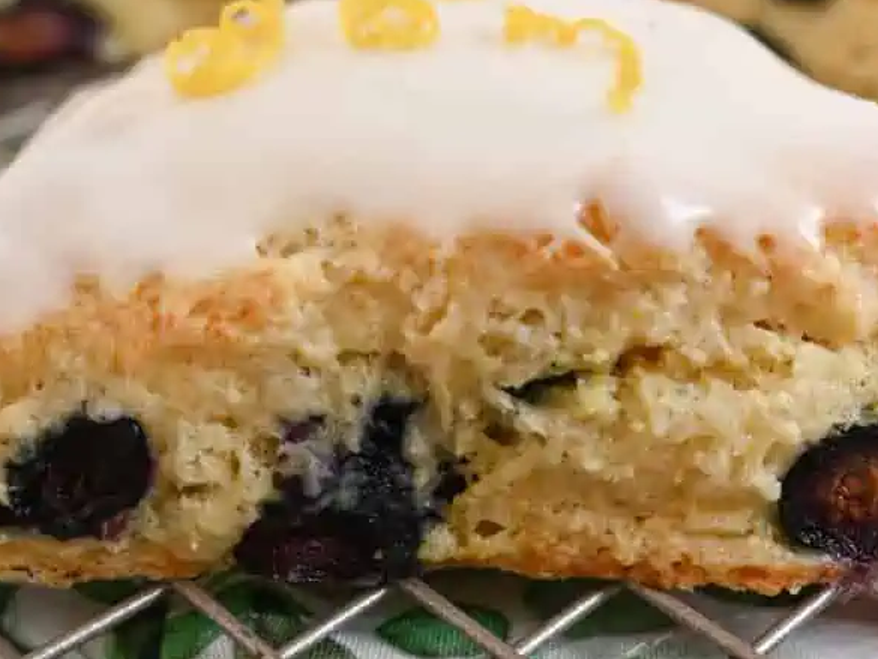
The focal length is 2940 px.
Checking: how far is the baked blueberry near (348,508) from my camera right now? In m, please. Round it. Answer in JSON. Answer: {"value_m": 0.25}
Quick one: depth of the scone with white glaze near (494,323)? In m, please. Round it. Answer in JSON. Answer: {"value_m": 0.25}
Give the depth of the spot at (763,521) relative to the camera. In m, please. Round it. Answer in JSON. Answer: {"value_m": 0.25}
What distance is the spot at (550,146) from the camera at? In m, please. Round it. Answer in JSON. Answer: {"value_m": 0.25}
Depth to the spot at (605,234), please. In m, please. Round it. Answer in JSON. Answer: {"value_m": 0.24}
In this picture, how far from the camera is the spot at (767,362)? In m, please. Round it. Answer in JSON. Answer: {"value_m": 0.25}
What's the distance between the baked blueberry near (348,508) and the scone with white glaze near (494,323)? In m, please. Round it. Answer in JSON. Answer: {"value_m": 0.02}
